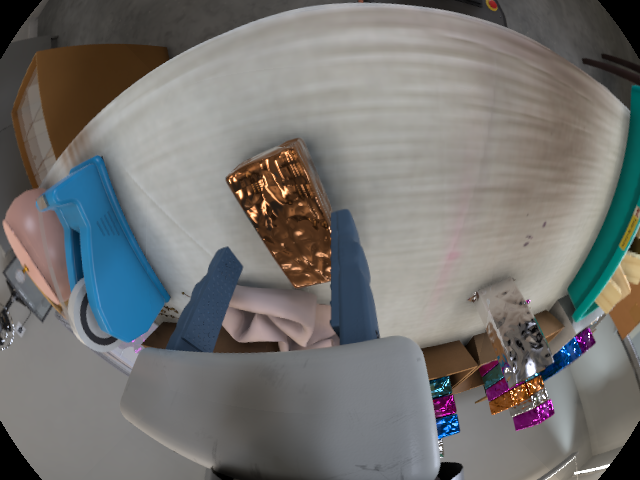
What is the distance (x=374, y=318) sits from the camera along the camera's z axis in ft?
0.238

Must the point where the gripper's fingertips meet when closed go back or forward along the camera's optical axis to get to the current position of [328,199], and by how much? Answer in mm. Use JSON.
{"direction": "forward", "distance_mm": 28}

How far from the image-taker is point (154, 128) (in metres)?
0.126

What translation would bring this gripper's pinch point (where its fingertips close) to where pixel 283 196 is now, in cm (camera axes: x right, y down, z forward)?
(-3.1, -1.8, -0.7)

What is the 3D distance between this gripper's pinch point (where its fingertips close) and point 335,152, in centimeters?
5.2

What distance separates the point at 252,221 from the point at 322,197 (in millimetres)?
49

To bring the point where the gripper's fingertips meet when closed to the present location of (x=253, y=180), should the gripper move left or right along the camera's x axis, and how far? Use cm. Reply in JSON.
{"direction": "left", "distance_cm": 4.9}

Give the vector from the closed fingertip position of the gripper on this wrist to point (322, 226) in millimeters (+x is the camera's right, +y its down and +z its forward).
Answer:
(-8, -1, 5)

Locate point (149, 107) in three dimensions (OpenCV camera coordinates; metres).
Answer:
(-0.134, -0.104, 0.115)

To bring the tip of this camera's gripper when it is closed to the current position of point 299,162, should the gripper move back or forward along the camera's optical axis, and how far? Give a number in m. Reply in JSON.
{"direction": "back", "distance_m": 0.020}

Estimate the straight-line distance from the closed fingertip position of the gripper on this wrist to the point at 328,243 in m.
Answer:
0.017

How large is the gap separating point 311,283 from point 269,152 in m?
0.104

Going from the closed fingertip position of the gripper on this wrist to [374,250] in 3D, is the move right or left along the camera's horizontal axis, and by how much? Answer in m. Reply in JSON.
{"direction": "right", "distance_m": 0.039}

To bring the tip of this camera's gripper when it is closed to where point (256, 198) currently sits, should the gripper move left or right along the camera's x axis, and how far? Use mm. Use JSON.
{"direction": "left", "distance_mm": 48}

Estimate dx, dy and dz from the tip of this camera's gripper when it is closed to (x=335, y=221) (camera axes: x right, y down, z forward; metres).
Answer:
(-0.001, -0.002, -0.016)

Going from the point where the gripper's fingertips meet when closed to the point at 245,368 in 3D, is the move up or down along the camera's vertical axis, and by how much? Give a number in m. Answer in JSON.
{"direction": "down", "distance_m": 0.046}

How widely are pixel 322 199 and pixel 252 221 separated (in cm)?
4.8

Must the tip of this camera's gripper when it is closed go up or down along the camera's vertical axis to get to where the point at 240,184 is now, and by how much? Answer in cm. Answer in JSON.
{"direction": "up", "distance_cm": 2.5}

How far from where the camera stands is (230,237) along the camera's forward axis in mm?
190

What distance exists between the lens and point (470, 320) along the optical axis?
27.3 cm
